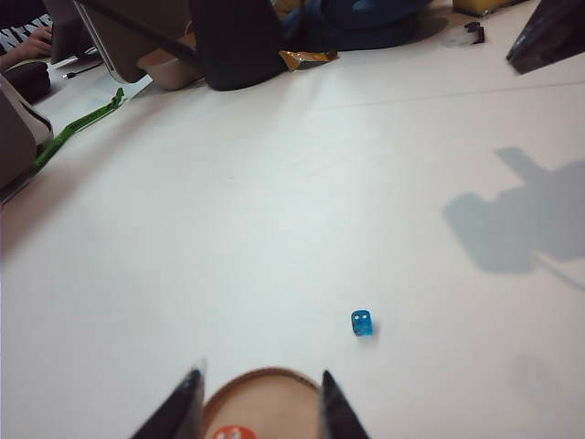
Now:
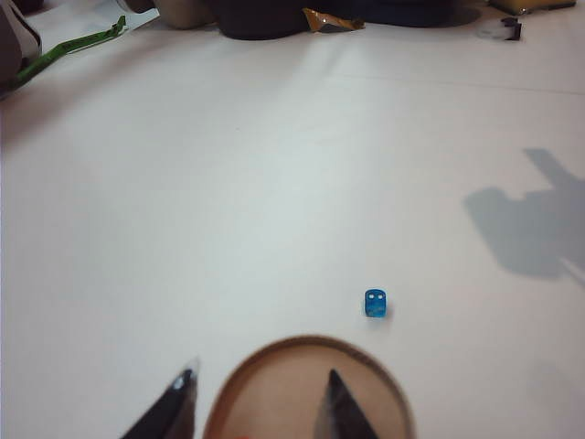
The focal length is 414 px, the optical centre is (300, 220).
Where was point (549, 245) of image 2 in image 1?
[523, 241]
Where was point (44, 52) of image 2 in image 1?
[55, 135]
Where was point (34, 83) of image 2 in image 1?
[50, 165]
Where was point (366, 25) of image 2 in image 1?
[339, 54]
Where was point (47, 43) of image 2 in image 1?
[58, 125]
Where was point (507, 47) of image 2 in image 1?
[474, 50]
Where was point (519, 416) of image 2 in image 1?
[501, 409]
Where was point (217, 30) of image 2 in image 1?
[205, 85]
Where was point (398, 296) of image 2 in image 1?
[384, 312]
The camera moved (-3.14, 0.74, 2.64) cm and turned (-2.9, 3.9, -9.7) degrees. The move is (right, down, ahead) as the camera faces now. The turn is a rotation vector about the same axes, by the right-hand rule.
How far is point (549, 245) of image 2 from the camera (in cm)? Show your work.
Same point in image 1: (523, 241)
Lens distortion: small
Corrected for the turn = (523, 241) rotated by (2.9, -3.9, 9.7) degrees = (483, 253)
Shift in x = 483 - 549 = -66 px
Pixels from centre = 483 - 300 = 183 px
Depth = (focal length * move right - pixels from centre * move ahead) / shift = (414 * (-3.14) - 183 * 2.64) / (-66) = (-1299.96 - 483.12) / (-66) = -1783.08 / (-66) = 27.0 cm
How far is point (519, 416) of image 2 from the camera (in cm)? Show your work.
Same point in image 1: (501, 409)
Lens distortion: small
Corrected for the turn = (501, 409) rotated by (2.9, -3.9, 9.7) degrees = (432, 407)
Shift in x = 432 - 519 = -87 px
Pixels from centre = 432 - 300 = 132 px
Depth = (focal length * move right - pixels from centre * move ahead) / shift = (414 * (-3.14) - 132 * 2.64) / (-87) = (-1299.96 - 348.48) / (-87) = -1648.44 / (-87) = 18.9 cm
